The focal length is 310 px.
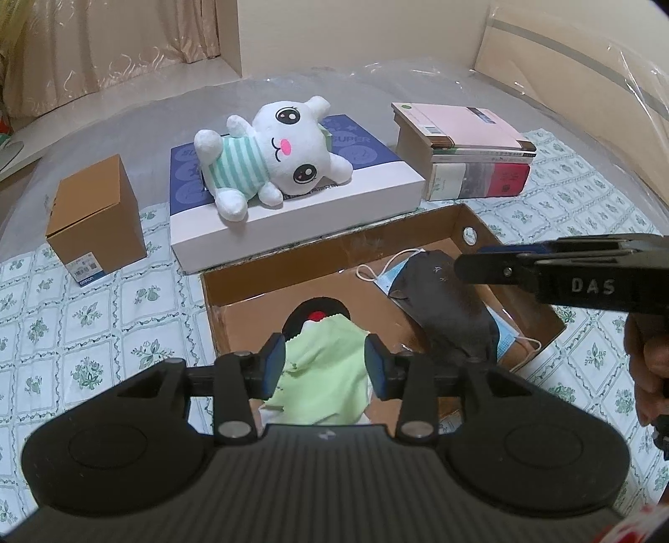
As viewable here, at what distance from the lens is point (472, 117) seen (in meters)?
0.507

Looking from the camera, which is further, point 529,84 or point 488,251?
point 529,84

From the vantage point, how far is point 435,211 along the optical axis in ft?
1.223

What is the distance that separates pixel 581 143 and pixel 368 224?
1.064 meters

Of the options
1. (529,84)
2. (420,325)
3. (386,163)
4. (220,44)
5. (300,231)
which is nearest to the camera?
(420,325)

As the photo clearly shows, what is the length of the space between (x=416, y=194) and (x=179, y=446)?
446 mm

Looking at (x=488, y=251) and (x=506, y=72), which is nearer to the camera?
(x=488, y=251)

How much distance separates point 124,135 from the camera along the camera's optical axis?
679 millimetres

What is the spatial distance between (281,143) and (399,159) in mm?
209

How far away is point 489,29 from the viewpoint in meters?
1.107

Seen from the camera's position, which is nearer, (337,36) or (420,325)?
(420,325)

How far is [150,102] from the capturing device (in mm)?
854

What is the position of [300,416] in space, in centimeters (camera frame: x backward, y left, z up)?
(-23.8, 2.1, -12.7)

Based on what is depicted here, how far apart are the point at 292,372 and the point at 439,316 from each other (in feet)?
0.520

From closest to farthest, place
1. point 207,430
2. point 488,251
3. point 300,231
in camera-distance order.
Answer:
1. point 488,251
2. point 207,430
3. point 300,231

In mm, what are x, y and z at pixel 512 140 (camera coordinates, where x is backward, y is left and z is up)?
(-456, -335, 223)

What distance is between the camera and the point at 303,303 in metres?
0.337

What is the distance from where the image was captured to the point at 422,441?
0.185ft

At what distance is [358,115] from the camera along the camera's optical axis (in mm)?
712

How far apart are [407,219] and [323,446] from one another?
33.7cm

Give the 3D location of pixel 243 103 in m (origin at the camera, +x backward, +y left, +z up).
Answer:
(-0.769, 0.230, 0.451)

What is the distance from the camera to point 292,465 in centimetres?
5.0

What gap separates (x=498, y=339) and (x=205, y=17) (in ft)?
6.055
